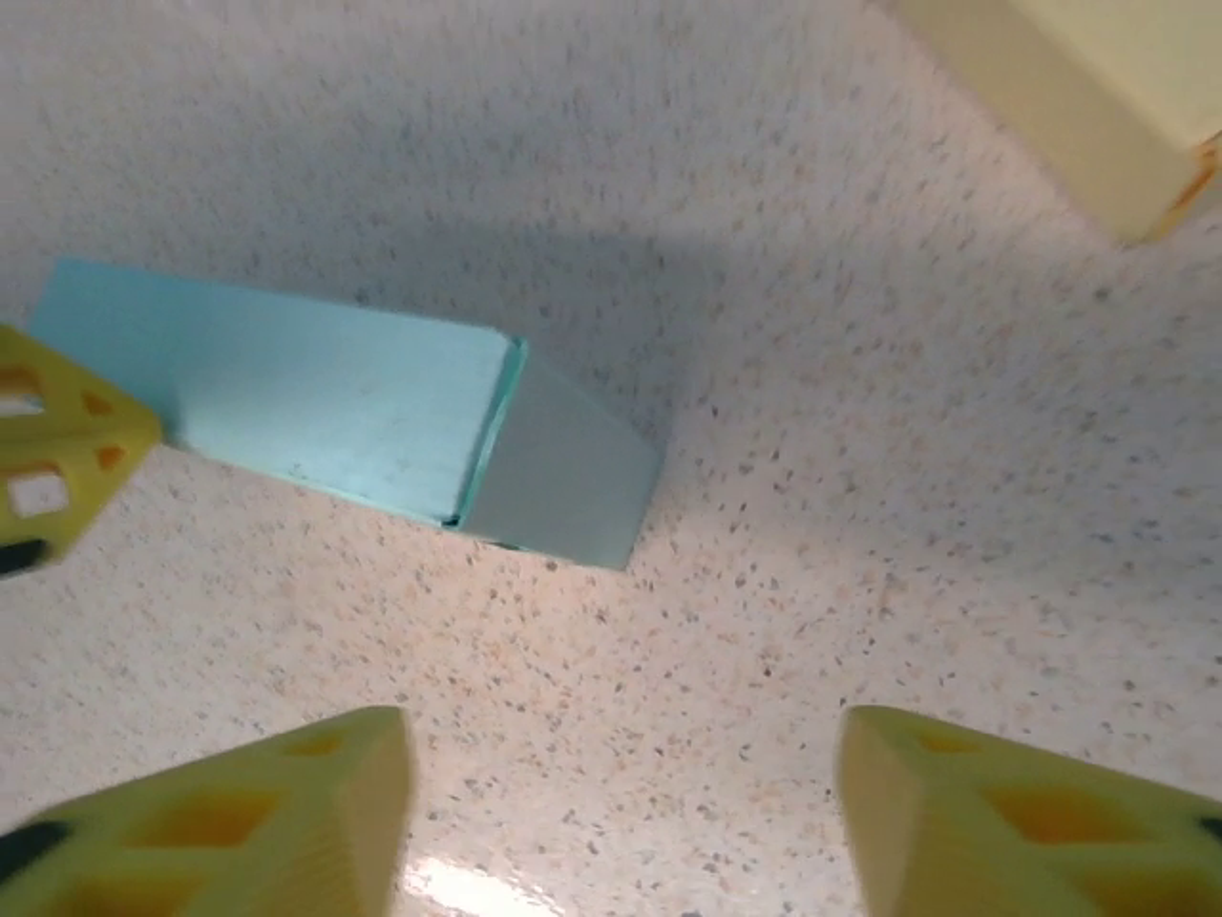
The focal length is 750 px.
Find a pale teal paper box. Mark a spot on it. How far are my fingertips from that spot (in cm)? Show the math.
Where the fingertips would meet: at (624, 744), depth ≈ 9.3 cm
Pale teal paper box: at (430, 421), depth ≈ 15.1 cm
Forward = object depth - fingertip depth = 15.1 - 9.3 = 5.8 cm
Right of the fingertips ≈ -3.8 cm
Down from the fingertips ≈ -4.4 cm
Straight-line distance = sqrt(forward^2 + right^2 + down^2) = sqrt(5.8^2 + (-3.8)^2 + (-4.4)^2) = 8.2 cm
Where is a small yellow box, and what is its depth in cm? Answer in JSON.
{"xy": [1110, 85], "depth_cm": 18.0}
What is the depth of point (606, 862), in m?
0.223
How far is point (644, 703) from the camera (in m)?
0.229
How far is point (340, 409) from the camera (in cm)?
15.9
